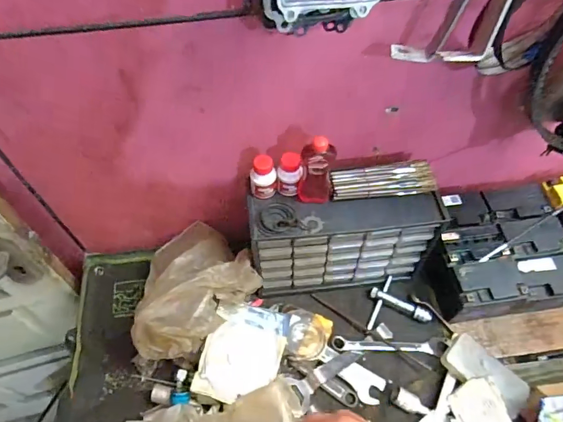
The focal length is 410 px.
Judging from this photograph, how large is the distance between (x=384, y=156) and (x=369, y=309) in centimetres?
27.4

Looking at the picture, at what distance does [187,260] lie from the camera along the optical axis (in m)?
0.688

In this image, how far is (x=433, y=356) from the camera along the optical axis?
0.696 m

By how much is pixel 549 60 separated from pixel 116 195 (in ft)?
2.179

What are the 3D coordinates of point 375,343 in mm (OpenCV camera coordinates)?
(161, 229, 721)

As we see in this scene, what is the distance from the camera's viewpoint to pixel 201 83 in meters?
0.548

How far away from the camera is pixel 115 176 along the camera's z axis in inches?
26.99

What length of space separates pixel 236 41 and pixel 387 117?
10.38 inches

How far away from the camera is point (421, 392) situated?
0.675 m

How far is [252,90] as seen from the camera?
1.883 feet

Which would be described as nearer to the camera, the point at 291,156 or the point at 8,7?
the point at 8,7

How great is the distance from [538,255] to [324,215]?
15.19 inches

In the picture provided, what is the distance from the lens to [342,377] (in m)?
0.692

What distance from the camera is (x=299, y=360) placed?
0.687 m

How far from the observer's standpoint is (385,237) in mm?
660

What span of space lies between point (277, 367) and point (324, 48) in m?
0.486

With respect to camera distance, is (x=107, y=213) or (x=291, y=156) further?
(x=107, y=213)

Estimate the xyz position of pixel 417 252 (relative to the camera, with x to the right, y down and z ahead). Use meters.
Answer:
(0.230, 0.071, 0.715)

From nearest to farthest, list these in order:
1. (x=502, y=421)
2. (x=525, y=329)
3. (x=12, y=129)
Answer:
(x=12, y=129)
(x=502, y=421)
(x=525, y=329)

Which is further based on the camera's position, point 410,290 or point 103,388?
point 410,290

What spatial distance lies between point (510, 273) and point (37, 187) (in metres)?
0.791

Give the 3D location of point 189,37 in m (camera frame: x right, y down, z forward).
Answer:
(-0.111, -0.208, 0.490)

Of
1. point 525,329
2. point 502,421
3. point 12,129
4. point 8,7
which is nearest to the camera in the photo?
point 8,7
